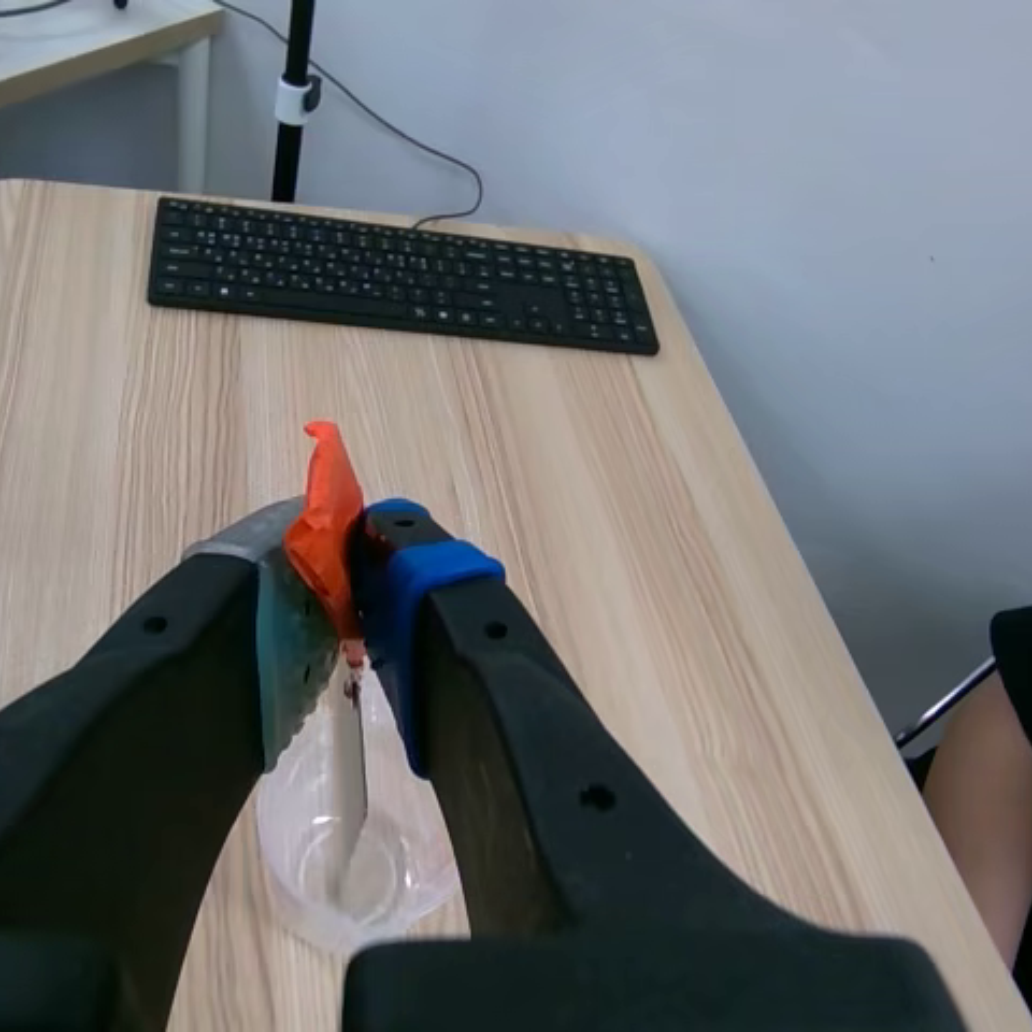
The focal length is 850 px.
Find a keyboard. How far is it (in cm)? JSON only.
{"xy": [398, 274], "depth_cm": 68.8}
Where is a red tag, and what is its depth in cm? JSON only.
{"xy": [323, 489], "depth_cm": 11.5}
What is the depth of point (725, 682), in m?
0.532
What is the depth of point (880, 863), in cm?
48.0
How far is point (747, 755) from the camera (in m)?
0.504
